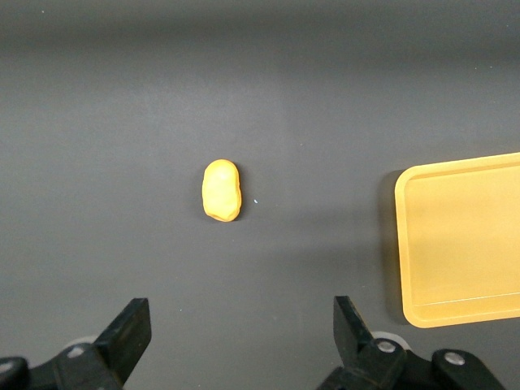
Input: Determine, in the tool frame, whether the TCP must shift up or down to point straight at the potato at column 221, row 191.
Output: up
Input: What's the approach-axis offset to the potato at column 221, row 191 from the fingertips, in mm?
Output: 290
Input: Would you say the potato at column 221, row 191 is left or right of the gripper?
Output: left
